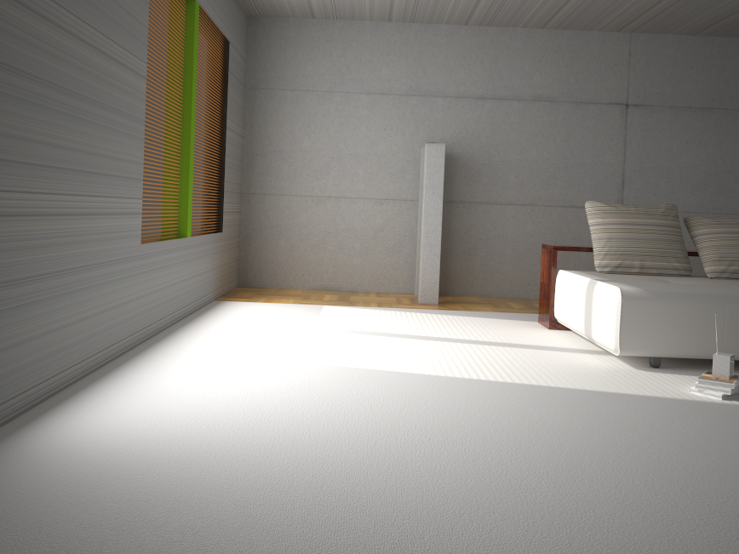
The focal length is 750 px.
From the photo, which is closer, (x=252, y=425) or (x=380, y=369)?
(x=252, y=425)

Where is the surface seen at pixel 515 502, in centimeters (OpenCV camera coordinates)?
(48, 75, 254)

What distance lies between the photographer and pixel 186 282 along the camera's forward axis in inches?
244

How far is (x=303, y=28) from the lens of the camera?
855 centimetres

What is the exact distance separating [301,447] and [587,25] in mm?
6910

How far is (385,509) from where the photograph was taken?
2.44 meters

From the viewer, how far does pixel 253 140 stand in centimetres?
866

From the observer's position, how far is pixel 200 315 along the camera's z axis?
21.1ft

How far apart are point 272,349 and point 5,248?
2.24 meters

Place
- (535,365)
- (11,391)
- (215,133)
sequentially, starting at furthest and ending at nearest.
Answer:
1. (215,133)
2. (535,365)
3. (11,391)

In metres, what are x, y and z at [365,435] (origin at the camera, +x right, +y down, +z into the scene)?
(-0.02, 0.66, 3.22)

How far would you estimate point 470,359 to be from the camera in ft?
16.3

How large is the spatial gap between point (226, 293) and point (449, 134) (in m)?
3.12

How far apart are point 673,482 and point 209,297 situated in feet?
16.8

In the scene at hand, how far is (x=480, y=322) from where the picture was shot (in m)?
6.73

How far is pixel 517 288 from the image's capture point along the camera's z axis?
8.83 metres

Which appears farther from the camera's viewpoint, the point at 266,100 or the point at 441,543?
the point at 266,100

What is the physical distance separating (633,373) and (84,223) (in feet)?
11.0

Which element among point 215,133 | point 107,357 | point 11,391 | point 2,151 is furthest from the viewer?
point 215,133

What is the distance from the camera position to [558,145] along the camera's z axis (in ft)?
28.5

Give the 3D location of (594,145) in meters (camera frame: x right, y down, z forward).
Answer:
(2.62, -1.53, 8.69)

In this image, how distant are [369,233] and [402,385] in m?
4.75

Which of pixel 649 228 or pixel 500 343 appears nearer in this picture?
pixel 500 343
